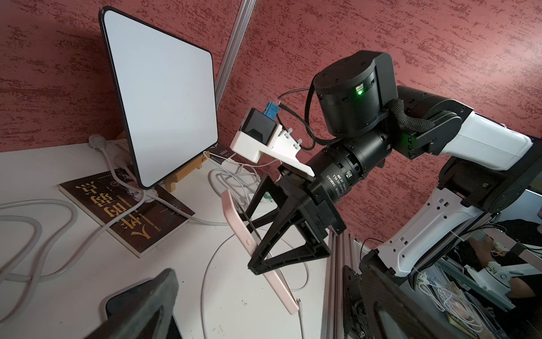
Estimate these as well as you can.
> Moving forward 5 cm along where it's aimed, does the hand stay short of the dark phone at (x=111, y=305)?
yes
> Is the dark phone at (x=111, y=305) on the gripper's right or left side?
left
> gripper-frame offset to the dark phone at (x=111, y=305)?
21.8 cm to the left, 18.9 cm down, 9.2 cm forward
